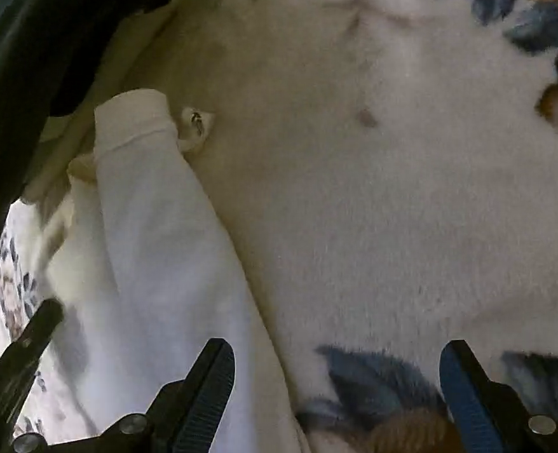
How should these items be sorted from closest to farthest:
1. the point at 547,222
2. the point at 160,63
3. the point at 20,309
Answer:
1. the point at 547,222
2. the point at 160,63
3. the point at 20,309

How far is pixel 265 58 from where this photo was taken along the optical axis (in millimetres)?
203

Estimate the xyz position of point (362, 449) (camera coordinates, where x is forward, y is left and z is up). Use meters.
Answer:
(0.169, -0.039, -0.112)

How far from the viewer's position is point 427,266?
0.149 m

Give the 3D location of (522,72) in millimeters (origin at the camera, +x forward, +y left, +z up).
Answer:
(127, -97, 65)

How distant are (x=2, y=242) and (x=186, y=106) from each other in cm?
44.1

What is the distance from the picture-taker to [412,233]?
0.501ft

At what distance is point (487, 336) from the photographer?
0.135 m

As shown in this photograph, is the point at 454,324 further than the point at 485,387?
Yes

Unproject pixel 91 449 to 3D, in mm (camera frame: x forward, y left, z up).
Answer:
(71, 45, -49)

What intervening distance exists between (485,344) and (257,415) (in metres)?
0.118

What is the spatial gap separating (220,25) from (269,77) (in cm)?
6.7

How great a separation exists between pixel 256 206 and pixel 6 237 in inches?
18.58

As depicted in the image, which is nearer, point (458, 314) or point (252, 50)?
point (458, 314)

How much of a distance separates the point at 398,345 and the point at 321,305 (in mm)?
41

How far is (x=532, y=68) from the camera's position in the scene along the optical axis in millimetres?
126

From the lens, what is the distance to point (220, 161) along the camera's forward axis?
217 mm

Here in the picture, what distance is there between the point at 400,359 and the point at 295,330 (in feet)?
0.177

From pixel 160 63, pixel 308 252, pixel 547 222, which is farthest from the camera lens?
pixel 160 63

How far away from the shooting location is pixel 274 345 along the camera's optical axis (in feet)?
0.638

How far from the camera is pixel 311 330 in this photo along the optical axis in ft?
0.597

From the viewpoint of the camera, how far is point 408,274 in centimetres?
15.4

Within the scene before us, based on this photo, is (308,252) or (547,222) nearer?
(547,222)
